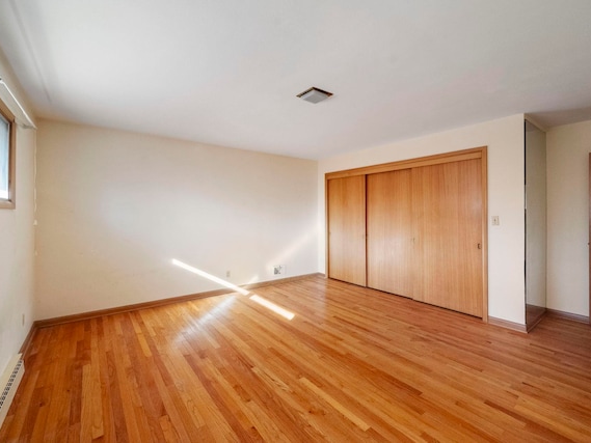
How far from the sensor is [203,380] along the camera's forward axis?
82.7 inches

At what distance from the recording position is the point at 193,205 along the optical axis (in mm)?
4161

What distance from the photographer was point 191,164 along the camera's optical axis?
13.5 ft

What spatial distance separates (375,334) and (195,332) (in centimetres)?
203

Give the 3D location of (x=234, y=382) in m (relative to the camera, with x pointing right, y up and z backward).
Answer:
(-0.49, -1.29, -2.08)

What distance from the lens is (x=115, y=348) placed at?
259cm

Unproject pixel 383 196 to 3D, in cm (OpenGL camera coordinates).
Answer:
(151, 43, -452)

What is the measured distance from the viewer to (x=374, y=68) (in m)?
2.07

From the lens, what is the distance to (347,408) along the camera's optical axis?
181 cm

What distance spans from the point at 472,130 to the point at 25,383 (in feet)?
17.2

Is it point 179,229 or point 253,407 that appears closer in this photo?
point 253,407

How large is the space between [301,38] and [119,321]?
368cm

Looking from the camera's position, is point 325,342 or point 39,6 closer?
point 39,6

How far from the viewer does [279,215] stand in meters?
5.17

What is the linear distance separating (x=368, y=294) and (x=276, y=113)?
10.5 ft

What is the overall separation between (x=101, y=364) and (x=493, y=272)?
4.34m

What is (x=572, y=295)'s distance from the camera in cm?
339

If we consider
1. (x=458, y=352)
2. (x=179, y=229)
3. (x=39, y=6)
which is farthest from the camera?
(x=179, y=229)

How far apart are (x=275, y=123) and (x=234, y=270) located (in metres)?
2.58

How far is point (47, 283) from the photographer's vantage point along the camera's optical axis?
311 cm

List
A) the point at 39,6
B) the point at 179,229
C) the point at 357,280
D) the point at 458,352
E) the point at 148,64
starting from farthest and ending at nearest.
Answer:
the point at 357,280 > the point at 179,229 > the point at 458,352 > the point at 148,64 > the point at 39,6

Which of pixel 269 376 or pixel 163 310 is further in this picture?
pixel 163 310

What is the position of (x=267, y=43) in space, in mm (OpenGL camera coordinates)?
(-190, 1198, -1748)
